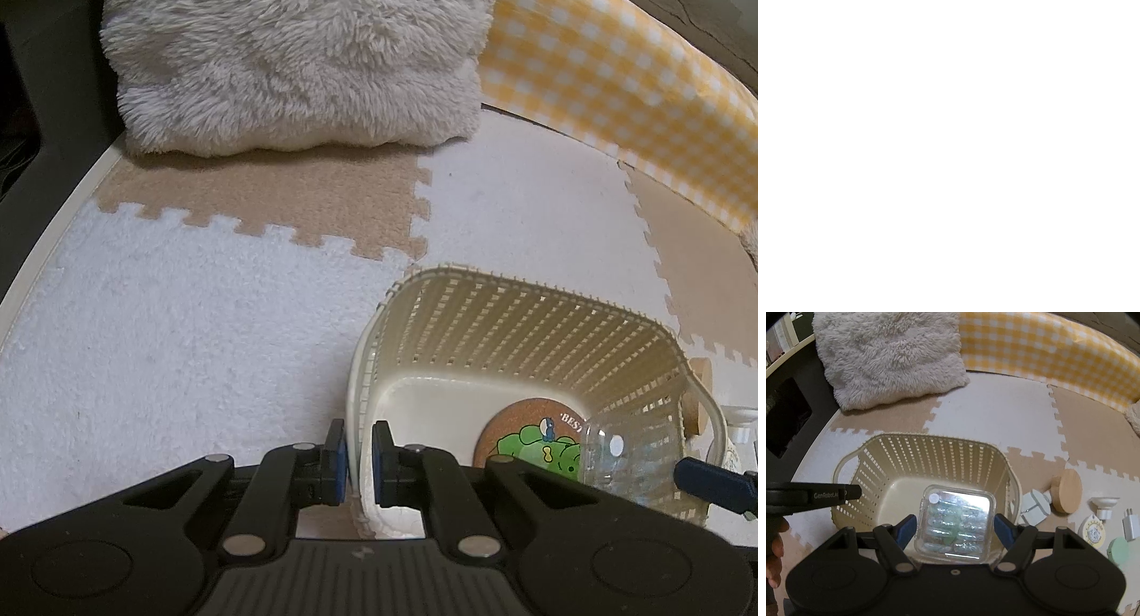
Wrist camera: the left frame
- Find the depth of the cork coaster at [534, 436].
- 237 millimeters.
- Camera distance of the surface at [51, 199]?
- 263 millimeters.
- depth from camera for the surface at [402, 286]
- 175 millimeters.
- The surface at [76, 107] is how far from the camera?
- 254 millimeters.
